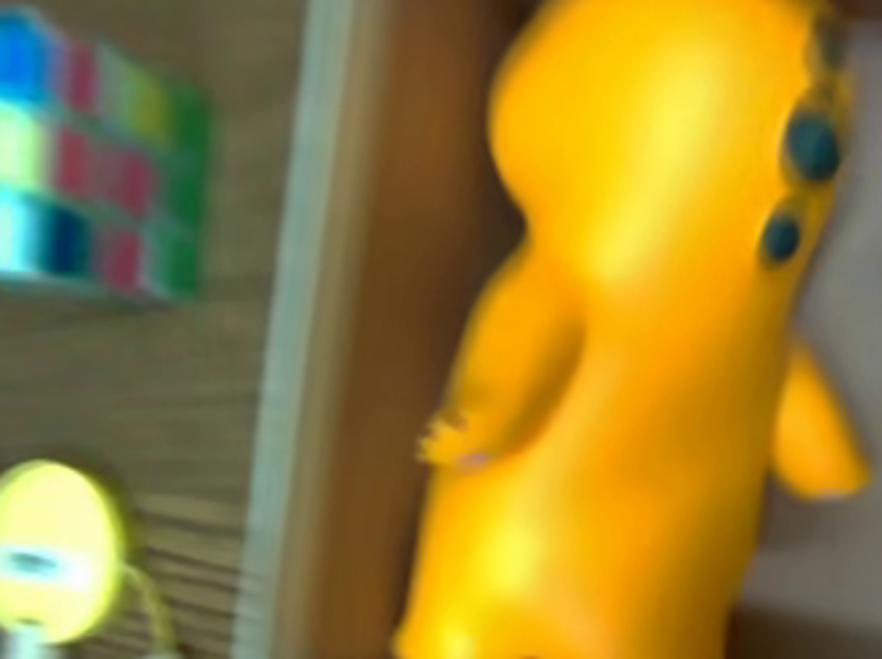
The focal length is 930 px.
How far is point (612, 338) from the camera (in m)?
0.152
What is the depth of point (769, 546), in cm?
20.4
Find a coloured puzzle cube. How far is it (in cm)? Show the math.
Position in the image: (24, 166)
Opposite edges: (11, 278), (41, 17)
Size in the image = sqrt((41 - 11)^2 + (278 - 17)^2) = 263 px
True size: about 5.8 cm
Distance = focal length * true size / size in the image = 930 * 5.8 / 263 = 20.5 cm
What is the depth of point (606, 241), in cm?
15.3
